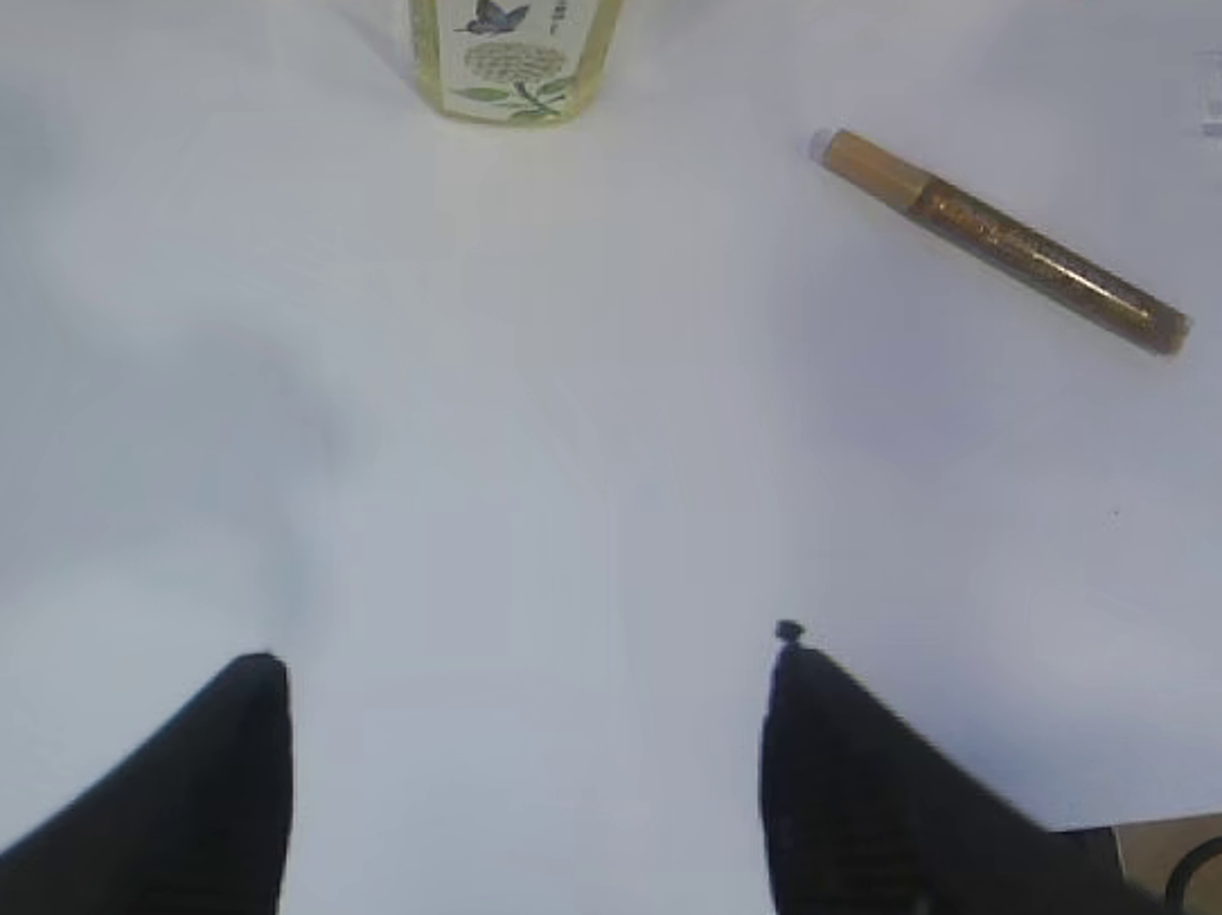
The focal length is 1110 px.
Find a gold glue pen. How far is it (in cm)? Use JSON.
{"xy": [1004, 237], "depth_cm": 35.7}
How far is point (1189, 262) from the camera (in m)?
0.37
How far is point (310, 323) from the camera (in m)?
0.35
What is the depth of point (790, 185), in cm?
36.7
